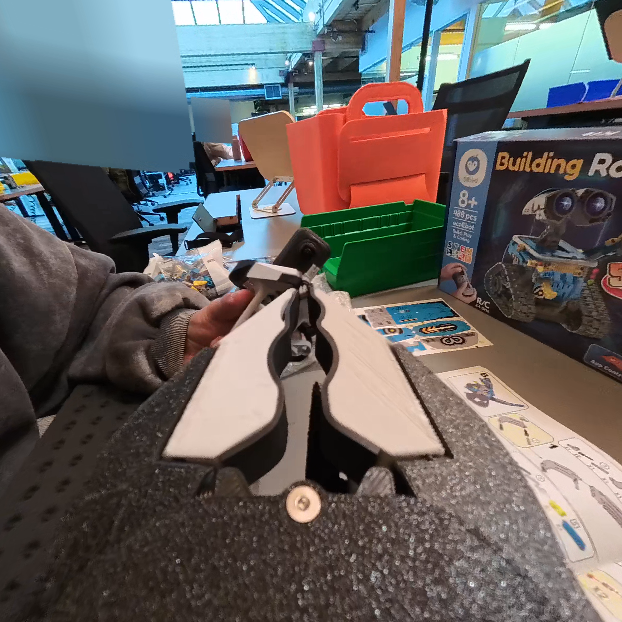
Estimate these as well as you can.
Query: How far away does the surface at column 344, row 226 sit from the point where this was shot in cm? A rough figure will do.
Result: 64
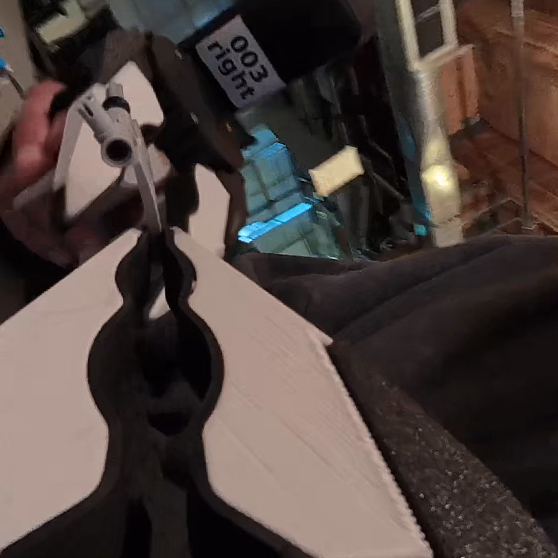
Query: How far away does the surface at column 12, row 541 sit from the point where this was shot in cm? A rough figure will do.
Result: 6
